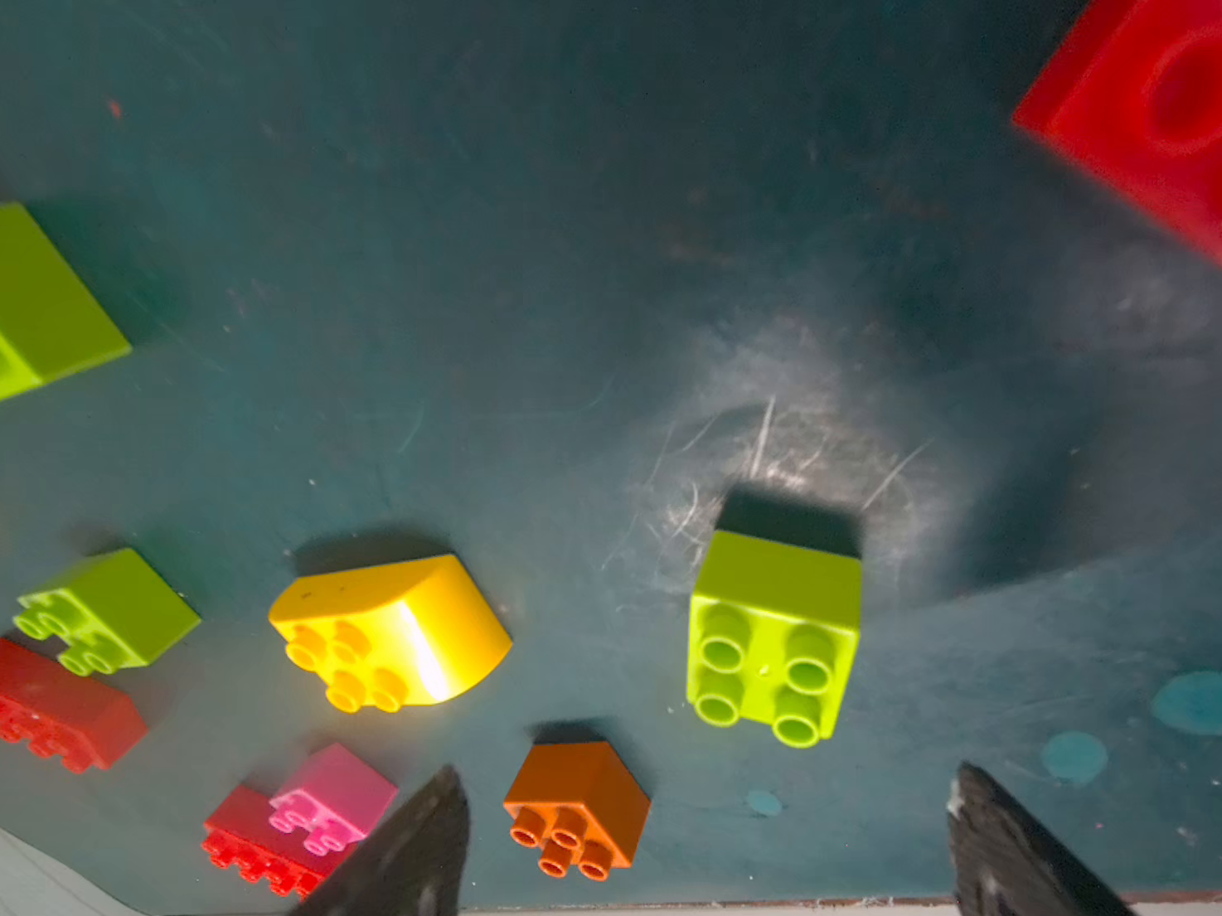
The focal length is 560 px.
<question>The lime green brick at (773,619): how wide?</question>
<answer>3.1 cm wide.</answer>
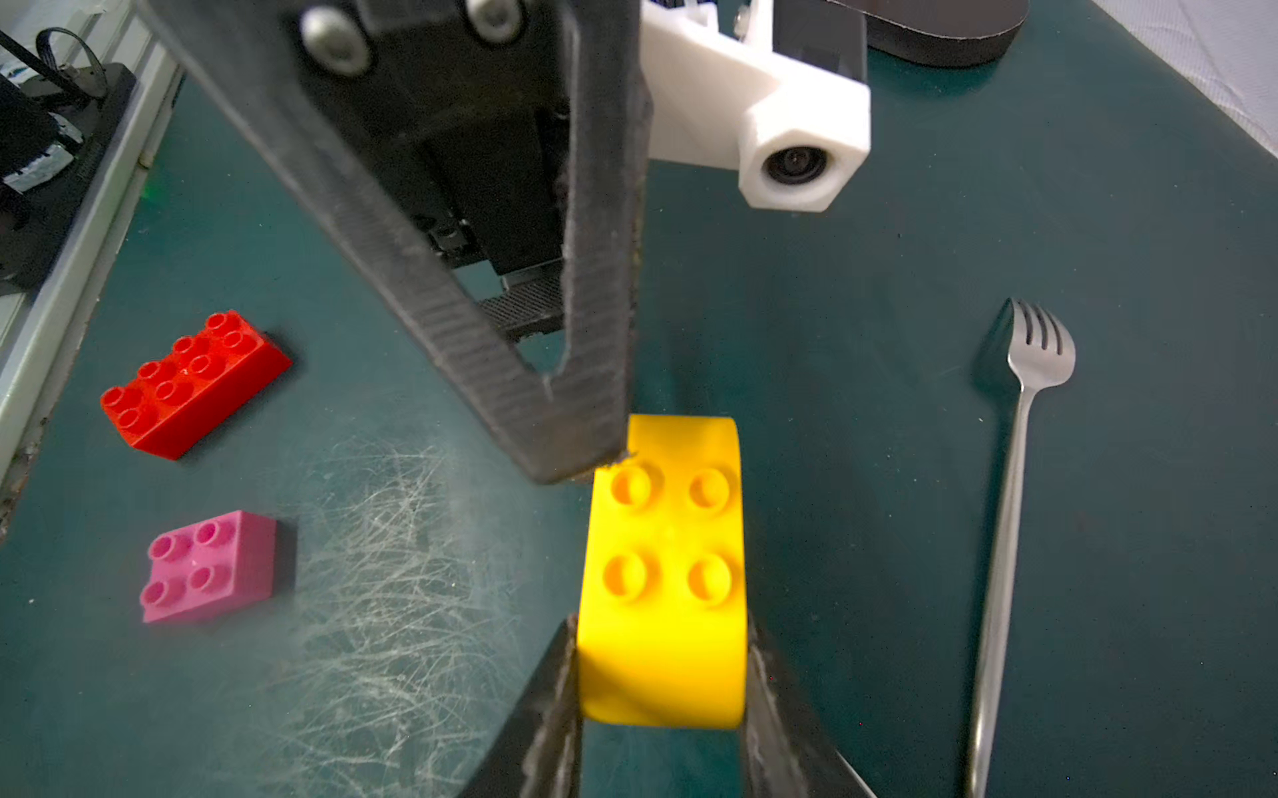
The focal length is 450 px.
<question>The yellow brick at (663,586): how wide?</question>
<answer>3.1 cm wide.</answer>
